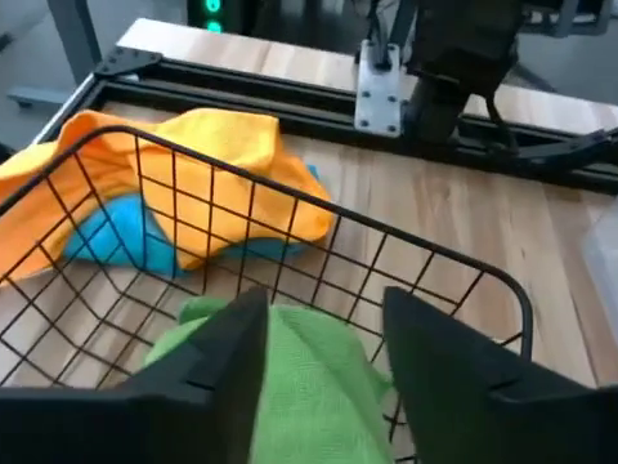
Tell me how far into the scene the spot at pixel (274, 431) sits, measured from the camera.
16.4 centimeters.
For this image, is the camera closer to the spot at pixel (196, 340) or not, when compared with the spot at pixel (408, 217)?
Yes.
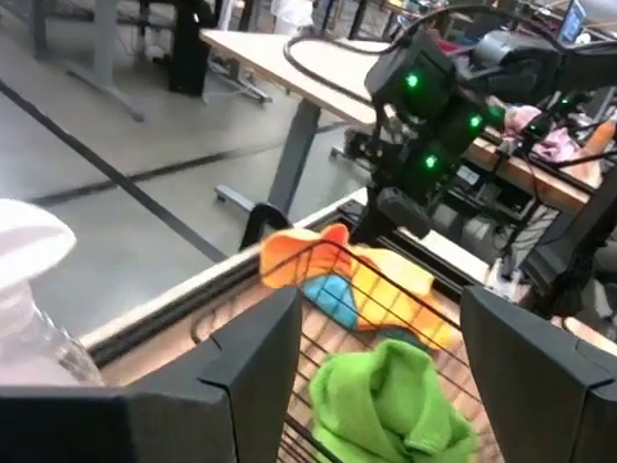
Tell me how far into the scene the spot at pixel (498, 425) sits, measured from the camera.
8.2 centimeters.
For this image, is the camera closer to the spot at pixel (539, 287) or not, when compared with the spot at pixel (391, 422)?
No.
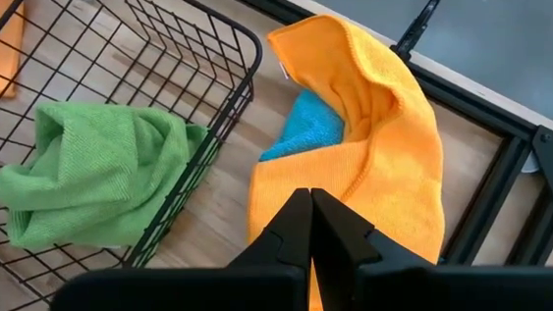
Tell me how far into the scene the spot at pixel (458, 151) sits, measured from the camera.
33.5 centimeters.
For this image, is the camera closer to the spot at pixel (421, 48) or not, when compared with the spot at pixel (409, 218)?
No.
